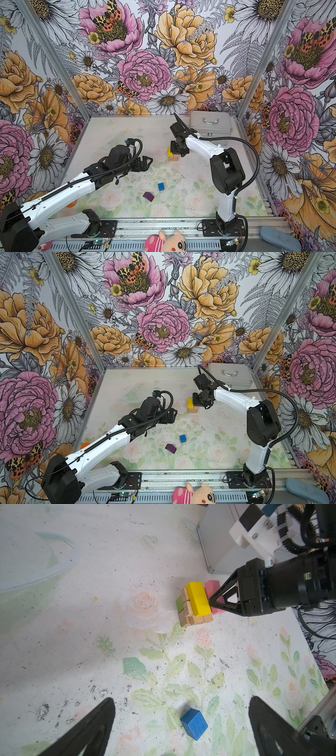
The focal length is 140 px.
Horizontal alignment with the tower at column 190, row 618 requires moving which way, left or right?
Answer:
right
What is the projected distance from the fingertips to the tower at column 190, row 618 along the approach direction (centimeters)? Leave out the unit.
Answer:
19.8
